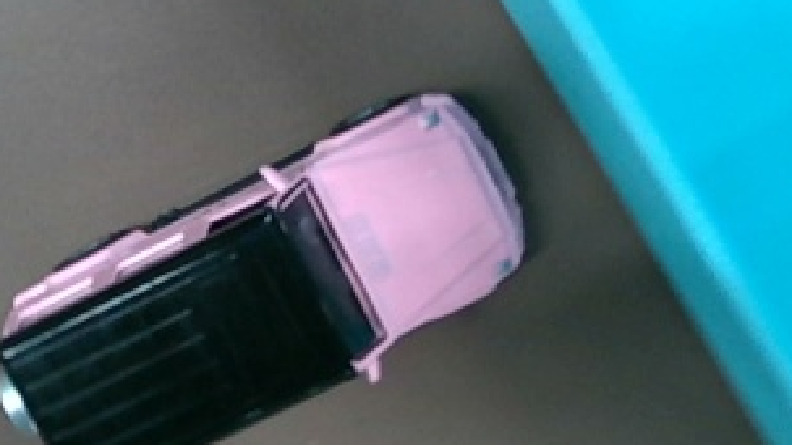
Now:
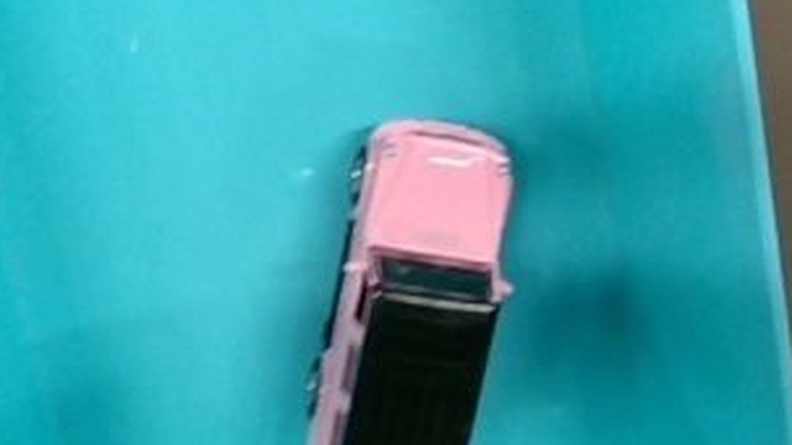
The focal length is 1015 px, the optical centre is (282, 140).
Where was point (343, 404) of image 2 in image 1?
out of view
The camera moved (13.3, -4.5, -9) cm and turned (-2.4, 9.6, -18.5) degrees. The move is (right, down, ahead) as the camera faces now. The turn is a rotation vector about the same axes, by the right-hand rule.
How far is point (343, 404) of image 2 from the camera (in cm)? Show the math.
In image 1: out of view, so can't triangulate
Depth by eye ≈ 33.4 cm
